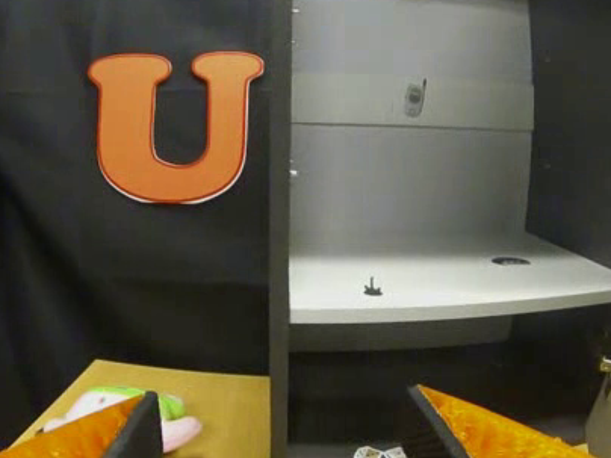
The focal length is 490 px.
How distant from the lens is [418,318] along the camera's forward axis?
361 millimetres

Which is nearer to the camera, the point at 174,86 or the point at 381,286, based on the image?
the point at 381,286

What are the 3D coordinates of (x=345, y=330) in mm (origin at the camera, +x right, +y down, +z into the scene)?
(53, 152, 623)

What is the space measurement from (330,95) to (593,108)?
1.058ft

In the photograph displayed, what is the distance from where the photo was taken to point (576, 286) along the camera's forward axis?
1.272 feet

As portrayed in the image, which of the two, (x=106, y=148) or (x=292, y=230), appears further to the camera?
(x=106, y=148)

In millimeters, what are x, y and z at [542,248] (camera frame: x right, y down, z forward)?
(288, 32, 539)

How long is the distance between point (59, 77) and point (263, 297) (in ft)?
1.803

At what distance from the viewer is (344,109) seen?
0.593 metres

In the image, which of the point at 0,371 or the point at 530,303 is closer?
the point at 530,303

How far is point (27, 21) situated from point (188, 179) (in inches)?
17.74

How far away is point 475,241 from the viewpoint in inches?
23.08

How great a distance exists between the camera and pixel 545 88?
559 millimetres

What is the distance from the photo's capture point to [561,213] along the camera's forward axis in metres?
0.540

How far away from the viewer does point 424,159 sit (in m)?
0.616

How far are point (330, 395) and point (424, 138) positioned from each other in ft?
1.252

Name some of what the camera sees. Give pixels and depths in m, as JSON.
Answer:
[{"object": "light shelf", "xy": [455, 283], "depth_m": 0.413}, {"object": "cabinet", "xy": [440, 123], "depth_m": 0.602}]

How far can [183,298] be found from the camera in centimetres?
78.8
